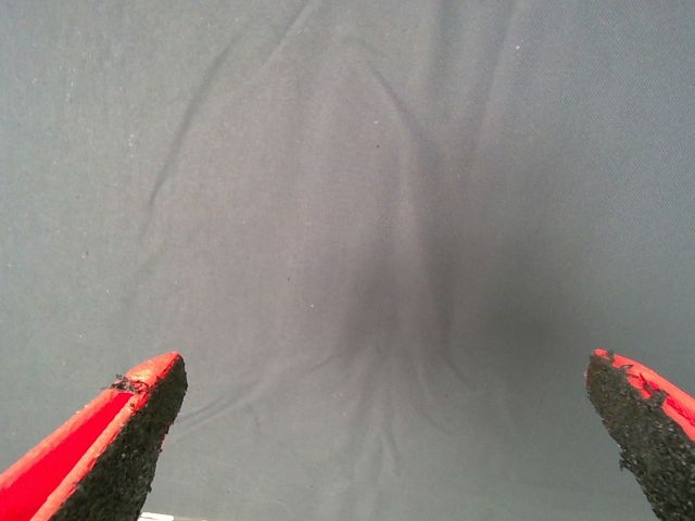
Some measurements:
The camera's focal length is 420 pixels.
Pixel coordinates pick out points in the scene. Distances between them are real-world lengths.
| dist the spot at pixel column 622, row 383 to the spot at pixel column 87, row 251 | 253 millimetres |
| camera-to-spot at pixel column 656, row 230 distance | 239 millimetres |
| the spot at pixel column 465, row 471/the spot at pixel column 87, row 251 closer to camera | the spot at pixel column 87, row 251 |
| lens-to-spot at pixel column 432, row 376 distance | 261 millimetres |
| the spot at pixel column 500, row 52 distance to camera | 212 millimetres |
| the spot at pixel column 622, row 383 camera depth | 85 millimetres |
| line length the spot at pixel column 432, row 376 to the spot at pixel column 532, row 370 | 63 millimetres |
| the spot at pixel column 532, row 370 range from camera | 261 millimetres |
